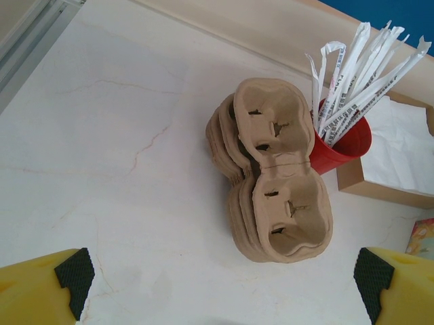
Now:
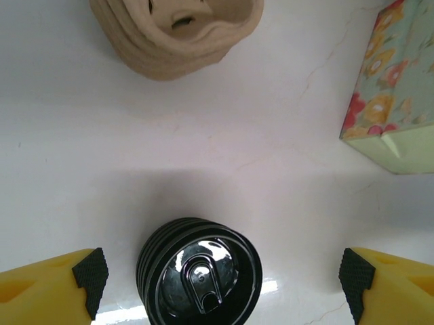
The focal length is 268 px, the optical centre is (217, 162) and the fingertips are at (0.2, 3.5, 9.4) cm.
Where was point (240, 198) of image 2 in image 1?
out of view
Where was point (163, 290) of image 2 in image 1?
out of view
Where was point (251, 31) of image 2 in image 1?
[323, 250]
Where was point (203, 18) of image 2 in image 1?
[291, 229]
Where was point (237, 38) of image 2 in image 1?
[314, 255]
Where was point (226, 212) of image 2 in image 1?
out of view
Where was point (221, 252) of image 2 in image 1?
out of view
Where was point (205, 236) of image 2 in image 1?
out of view
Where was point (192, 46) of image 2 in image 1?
[288, 258]
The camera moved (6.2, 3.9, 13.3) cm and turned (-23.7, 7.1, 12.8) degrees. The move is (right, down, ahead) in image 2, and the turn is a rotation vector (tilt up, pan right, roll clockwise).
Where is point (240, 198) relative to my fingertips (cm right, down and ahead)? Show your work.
Match in image 1: out of view, so can't triangulate
Estimated depth ≈ 28.1 cm
Right of the camera = (x - centre x) · depth / focal length = (240 - 217) · 28.1 / 268 = 2.4 cm
Down from the camera = (y - centre y) · depth / focal length = (198 - 162) · 28.1 / 268 = 3.8 cm
Offset = (right, down, depth) - fingertips = (2.4, 3.8, 28.1) - (0.2, 3.5, 9.4) = (2.2, 0.3, 18.7) cm
Is that point where the fingertips would close? no
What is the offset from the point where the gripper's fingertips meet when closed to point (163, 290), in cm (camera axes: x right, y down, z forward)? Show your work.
Match in image 1: out of view, so can't triangulate
Estimated depth ≈ 19.3 cm
Right of the camera = (x - centre x) · depth / focal length = (163 - 217) · 19.3 / 268 = -3.9 cm
Down from the camera = (y - centre y) · depth / focal length = (290 - 162) · 19.3 / 268 = 9.2 cm
Offset = (right, down, depth) - fingertips = (-3.9, 9.2, 19.3) - (0.2, 3.5, 9.4) = (-4.1, 5.7, 9.9) cm
Is that point where the fingertips would close? no
